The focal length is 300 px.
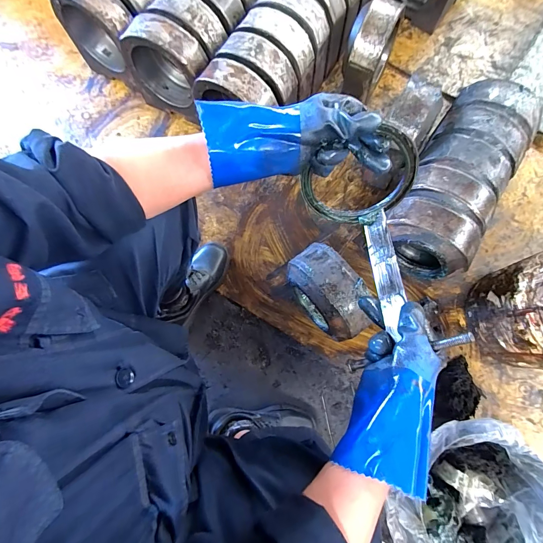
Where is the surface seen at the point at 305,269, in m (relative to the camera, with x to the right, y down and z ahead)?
(0.075, 0.001, 0.620)

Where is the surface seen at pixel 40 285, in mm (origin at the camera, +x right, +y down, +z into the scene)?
(-185, 14, 254)

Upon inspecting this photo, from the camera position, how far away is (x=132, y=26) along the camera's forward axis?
771 millimetres

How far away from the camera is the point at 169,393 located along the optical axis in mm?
362

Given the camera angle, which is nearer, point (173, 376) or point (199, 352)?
point (173, 376)

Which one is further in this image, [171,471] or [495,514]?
[495,514]

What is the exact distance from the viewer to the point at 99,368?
0.911 feet

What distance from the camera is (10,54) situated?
1024 millimetres

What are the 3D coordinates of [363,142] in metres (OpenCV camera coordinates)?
(0.116, -0.157, 0.375)

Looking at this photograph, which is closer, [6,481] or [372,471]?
[6,481]

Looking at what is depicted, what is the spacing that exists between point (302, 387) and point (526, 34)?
4.426 ft

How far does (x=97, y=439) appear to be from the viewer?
247 mm

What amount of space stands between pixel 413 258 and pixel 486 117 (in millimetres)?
358

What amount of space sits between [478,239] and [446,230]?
103 millimetres

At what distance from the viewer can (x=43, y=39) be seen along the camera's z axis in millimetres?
1026

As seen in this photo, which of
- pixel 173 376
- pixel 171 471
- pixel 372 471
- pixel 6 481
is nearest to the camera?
pixel 6 481

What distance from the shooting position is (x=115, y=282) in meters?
0.423

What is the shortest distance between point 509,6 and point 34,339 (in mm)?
1621

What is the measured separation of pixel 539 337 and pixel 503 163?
39.4cm

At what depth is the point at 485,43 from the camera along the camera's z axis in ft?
3.291

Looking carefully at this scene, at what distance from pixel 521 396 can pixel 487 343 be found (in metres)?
0.182

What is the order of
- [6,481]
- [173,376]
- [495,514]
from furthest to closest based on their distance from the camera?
[495,514]
[173,376]
[6,481]

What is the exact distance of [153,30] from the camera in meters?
0.762
